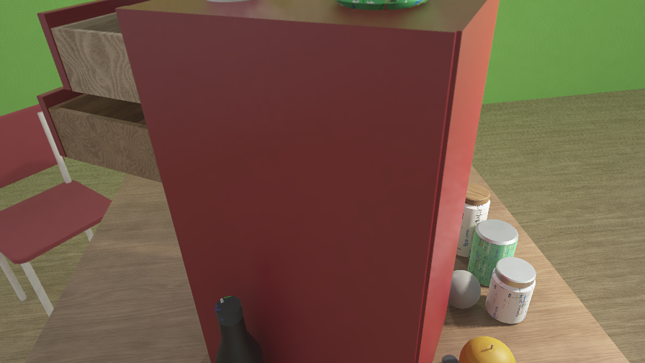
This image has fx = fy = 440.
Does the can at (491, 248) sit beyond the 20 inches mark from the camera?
Yes
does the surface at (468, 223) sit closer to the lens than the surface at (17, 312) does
Yes
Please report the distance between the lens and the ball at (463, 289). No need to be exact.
29 inches, roughly.
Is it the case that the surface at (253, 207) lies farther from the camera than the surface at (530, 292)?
No
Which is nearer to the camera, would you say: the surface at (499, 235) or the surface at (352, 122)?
The surface at (352, 122) is nearer.
